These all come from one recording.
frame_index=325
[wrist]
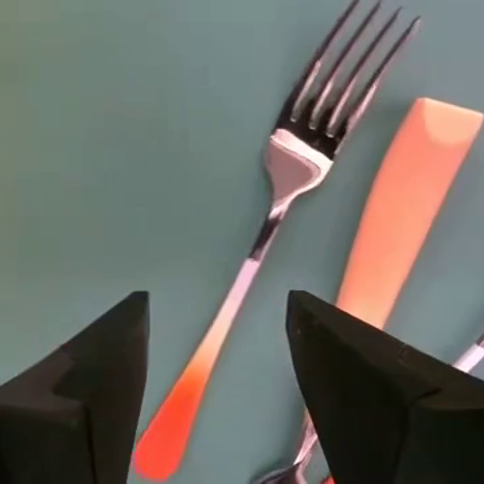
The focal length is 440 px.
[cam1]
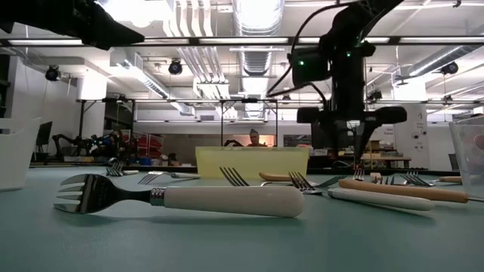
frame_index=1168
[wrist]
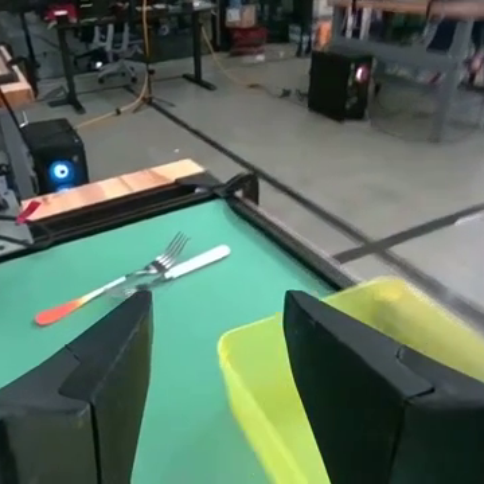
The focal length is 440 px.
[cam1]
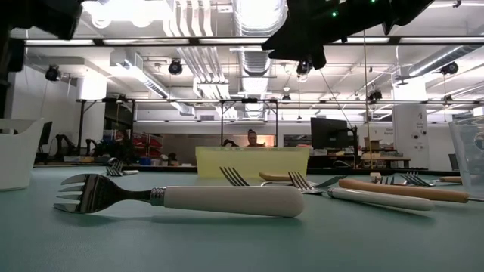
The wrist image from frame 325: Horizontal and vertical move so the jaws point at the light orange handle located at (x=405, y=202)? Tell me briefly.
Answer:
That's 55 millimetres right and 20 millimetres up.
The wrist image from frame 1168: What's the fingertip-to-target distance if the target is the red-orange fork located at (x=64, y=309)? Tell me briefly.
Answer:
The red-orange fork located at (x=64, y=309) is 411 millimetres away.
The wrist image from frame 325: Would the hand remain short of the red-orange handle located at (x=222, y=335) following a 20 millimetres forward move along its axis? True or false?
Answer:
true
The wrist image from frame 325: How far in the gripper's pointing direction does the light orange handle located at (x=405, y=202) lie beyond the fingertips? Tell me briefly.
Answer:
The light orange handle located at (x=405, y=202): 31 millimetres.
